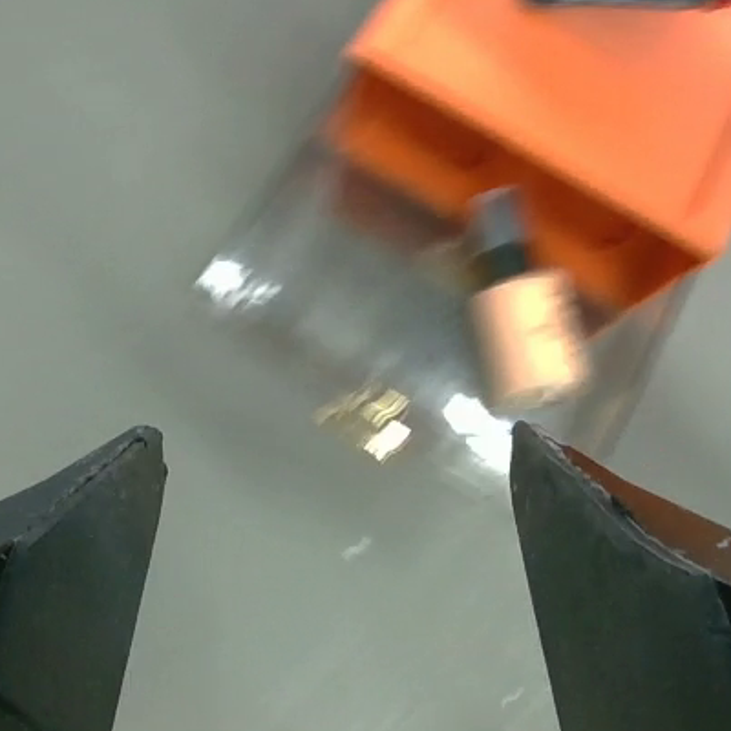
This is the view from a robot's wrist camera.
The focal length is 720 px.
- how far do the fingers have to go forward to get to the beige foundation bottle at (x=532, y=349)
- Approximately 10.9 cm
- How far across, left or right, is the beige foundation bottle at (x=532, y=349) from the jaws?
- 8.2 cm to the right
